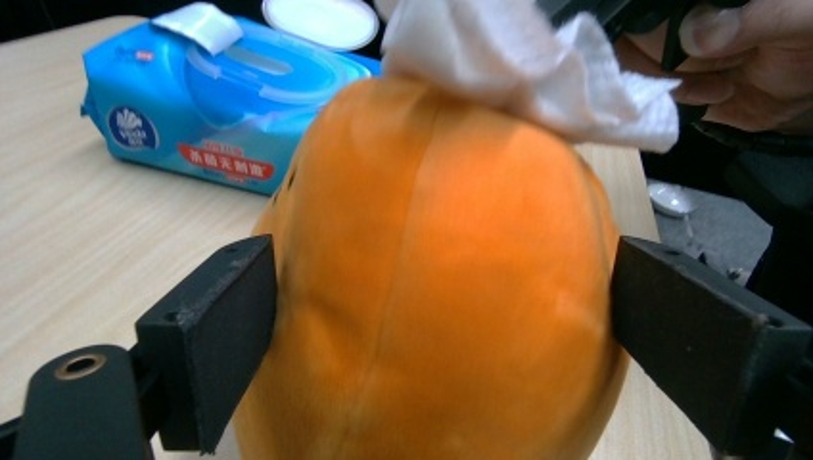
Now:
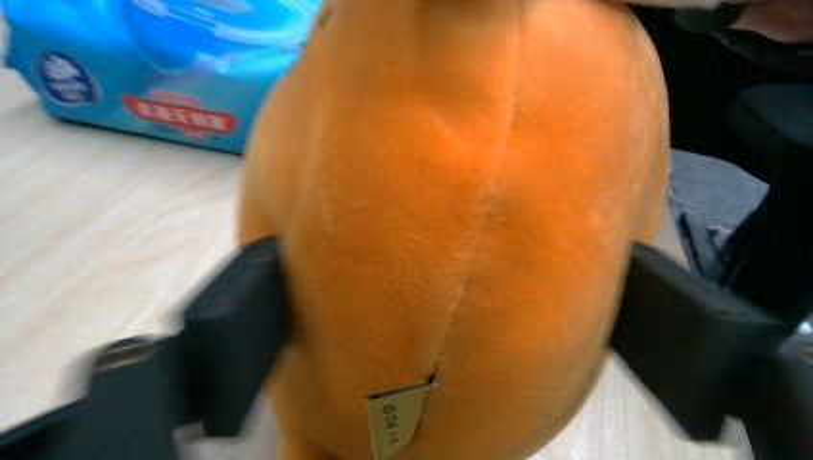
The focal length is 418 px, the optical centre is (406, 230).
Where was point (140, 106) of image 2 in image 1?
[192, 153]
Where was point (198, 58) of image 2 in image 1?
[245, 116]
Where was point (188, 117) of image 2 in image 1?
[232, 164]
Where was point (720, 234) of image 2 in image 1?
[740, 277]
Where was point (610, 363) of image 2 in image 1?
hidden
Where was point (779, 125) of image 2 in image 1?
[772, 188]
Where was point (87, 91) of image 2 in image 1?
[146, 138]
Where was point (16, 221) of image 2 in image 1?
[84, 250]
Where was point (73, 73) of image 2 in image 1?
[138, 124]
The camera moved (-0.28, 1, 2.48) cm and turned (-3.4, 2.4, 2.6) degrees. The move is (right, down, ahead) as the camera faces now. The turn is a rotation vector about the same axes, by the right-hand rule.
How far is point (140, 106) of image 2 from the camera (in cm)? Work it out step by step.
Match in image 1: (192, 153)
Lens distortion: small
Corrected for the turn = (192, 153) rotated by (3.4, -2.4, -2.6) degrees = (163, 136)
Disparity in y = 136 - 106 = 30 px
Pixels from centre = 136 - 230 = -94 px
Depth = (focal length * move down - pixels from centre * move ahead) / disparity = (418 * 1 - (-94) * 2.48) / 30 = (418 - (-233.12)) / 30 = 651.12 / 30 = 21.7 cm
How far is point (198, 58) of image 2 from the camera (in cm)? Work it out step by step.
Match in image 1: (245, 116)
Lens distortion: small
Corrected for the turn = (245, 116) rotated by (3.4, -2.4, -2.6) degrees = (216, 95)
Disparity in y = 95 - 58 = 37 px
Pixels from centre = 95 - 230 = -135 px
Depth = (focal length * move down - pixels from centre * move ahead) / disparity = (418 * 1 - (-135) * 2.48) / 37 = (418 - (-334.8)) / 37 = 752.8 / 37 = 20.3 cm
